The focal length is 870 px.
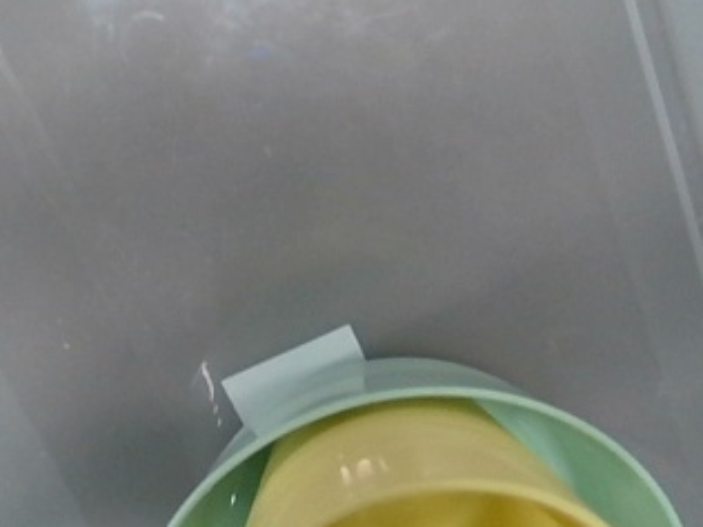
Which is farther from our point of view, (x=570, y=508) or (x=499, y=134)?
(x=499, y=134)

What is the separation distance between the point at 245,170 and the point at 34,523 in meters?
0.11

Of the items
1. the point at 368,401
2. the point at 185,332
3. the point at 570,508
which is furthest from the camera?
the point at 185,332

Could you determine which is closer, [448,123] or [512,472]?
[512,472]

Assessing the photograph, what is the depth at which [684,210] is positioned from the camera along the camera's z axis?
210 mm

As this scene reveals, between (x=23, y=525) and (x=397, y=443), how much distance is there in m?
0.11

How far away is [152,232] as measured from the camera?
20.0 centimetres

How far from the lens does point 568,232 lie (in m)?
0.21

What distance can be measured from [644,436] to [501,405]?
5.0 cm

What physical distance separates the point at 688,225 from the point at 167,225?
12.4 centimetres

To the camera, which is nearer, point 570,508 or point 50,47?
point 570,508

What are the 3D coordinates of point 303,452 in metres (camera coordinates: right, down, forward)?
(-0.010, 0.038, 0.174)

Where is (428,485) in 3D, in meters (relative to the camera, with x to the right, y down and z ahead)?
(0.013, 0.037, 0.143)

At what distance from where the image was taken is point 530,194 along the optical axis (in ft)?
0.67

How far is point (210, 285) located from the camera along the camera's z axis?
20.4 cm

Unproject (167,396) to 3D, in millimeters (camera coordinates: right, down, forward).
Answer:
(-46, 33, 211)

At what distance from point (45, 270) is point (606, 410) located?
14.3cm

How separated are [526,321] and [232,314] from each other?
72 mm

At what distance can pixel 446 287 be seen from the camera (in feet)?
0.69

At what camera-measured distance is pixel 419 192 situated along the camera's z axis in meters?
0.20

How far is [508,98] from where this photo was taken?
7.82 inches

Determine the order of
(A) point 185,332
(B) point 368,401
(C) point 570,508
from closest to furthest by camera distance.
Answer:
1. (C) point 570,508
2. (B) point 368,401
3. (A) point 185,332

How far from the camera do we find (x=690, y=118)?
20.4 centimetres
